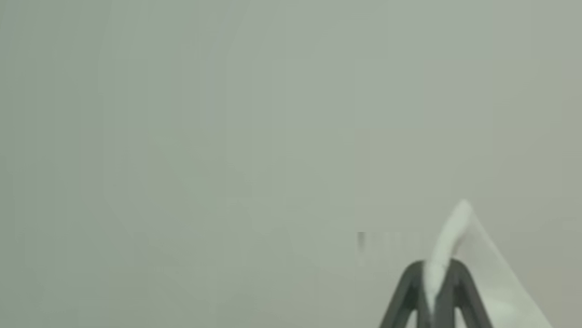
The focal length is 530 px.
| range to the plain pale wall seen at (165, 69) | 340 millimeters. |
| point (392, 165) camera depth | 352 millimeters. |
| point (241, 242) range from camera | 353 millimeters. |
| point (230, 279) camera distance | 356 millimeters. |
